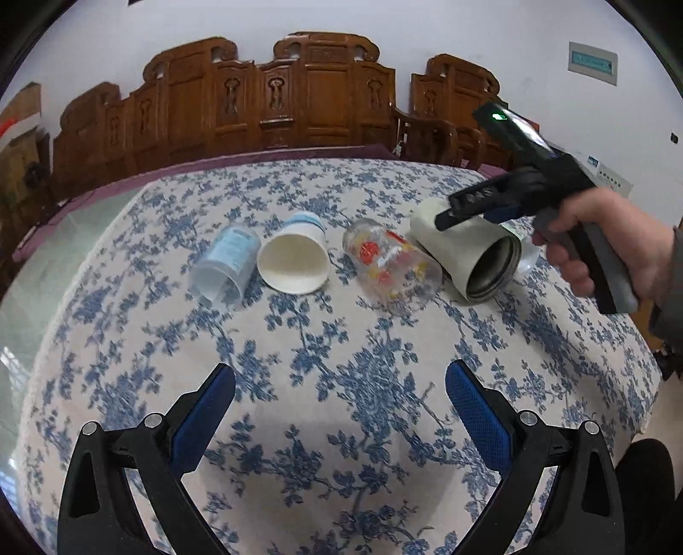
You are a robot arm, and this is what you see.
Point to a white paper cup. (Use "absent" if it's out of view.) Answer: (295, 261)
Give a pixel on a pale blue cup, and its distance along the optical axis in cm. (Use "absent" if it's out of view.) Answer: (226, 265), 22.1 cm
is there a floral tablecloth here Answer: Yes.
